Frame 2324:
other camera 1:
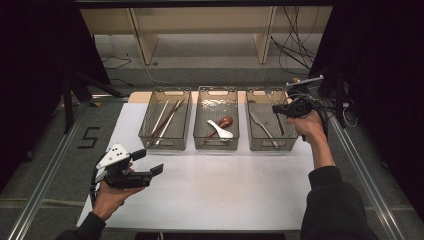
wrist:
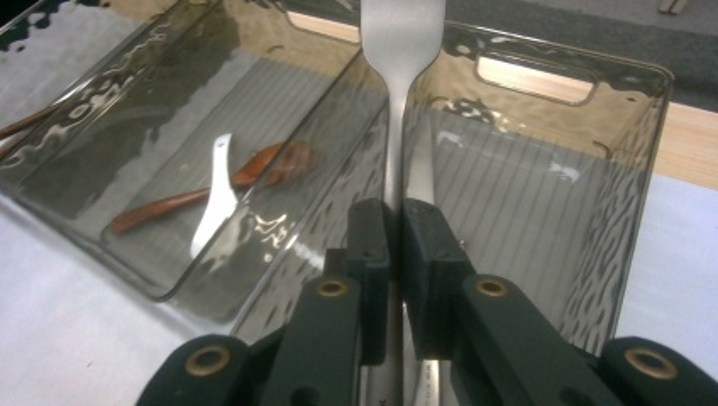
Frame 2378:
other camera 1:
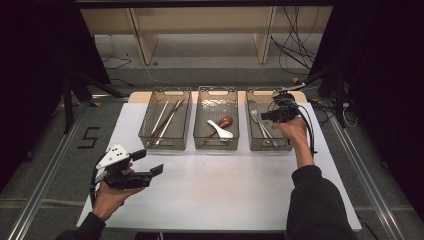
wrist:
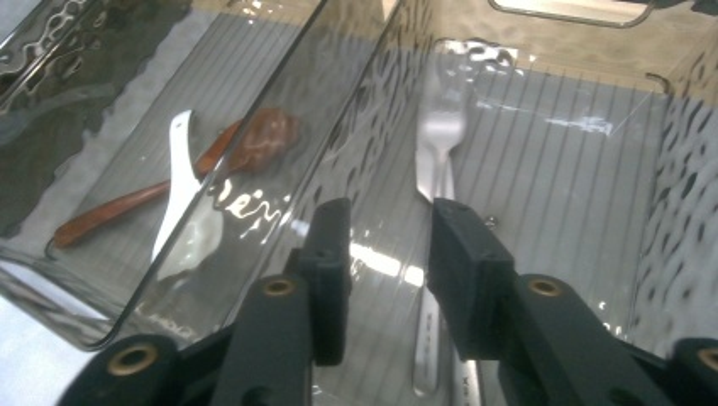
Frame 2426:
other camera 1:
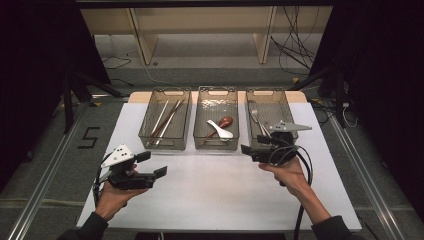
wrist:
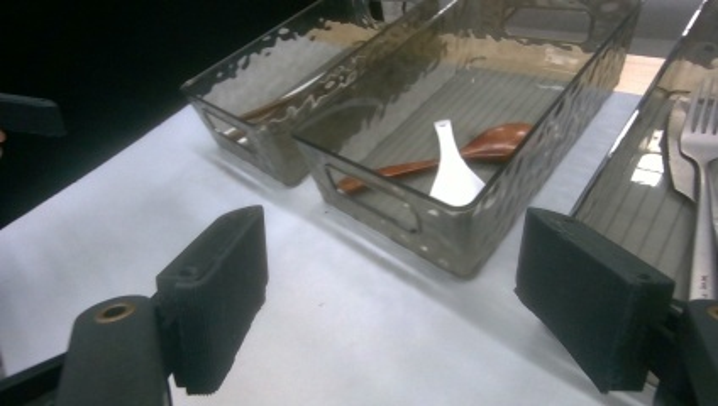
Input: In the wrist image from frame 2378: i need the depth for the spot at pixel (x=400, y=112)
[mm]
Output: 235
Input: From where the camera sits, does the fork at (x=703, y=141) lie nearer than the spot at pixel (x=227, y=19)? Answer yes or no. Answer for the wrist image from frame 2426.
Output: Yes.
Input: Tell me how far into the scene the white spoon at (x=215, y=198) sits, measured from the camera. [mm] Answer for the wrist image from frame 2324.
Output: 292
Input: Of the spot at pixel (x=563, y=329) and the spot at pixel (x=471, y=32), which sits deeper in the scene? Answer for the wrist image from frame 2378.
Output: spot at pixel (x=471, y=32)
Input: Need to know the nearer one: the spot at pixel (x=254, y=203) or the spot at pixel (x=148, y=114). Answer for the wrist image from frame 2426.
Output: spot at pixel (x=254, y=203)
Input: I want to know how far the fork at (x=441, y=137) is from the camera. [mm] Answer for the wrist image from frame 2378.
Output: 231
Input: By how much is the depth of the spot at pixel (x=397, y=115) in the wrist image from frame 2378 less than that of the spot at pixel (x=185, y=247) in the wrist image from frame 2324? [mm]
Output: 61
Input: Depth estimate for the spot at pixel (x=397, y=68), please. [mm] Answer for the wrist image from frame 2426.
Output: 334
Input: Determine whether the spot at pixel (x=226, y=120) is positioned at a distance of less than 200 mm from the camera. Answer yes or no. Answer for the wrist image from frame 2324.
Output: No.
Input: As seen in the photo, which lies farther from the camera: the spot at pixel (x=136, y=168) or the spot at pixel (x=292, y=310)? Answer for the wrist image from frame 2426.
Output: spot at pixel (x=136, y=168)
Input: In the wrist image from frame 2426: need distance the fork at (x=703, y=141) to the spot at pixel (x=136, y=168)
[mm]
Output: 552
